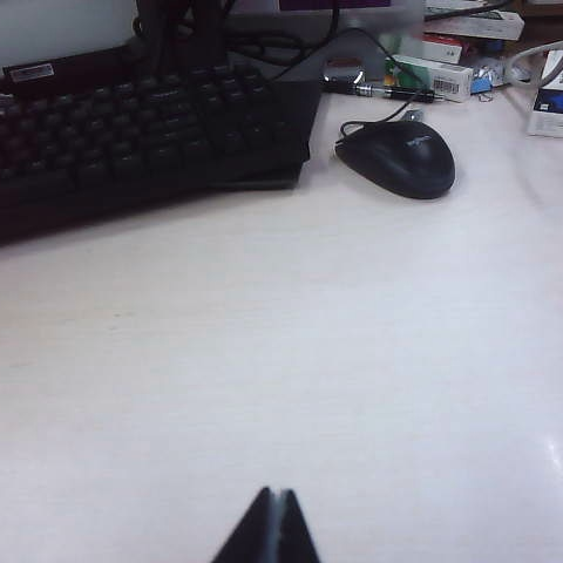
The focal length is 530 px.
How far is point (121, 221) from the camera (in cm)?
38.9
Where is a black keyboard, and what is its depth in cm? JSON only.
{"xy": [46, 163], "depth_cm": 36.8}
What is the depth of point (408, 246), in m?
0.35
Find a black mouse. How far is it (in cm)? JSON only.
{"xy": [404, 157], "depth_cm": 38.4}
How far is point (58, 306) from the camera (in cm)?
31.8
